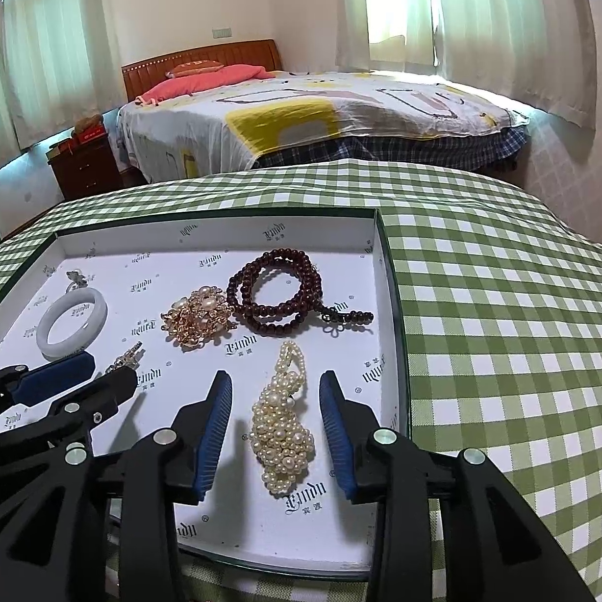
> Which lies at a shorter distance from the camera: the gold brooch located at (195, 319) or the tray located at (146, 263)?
gold brooch
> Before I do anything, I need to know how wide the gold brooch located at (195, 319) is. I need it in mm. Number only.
42
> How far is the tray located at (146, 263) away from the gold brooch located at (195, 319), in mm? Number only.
102
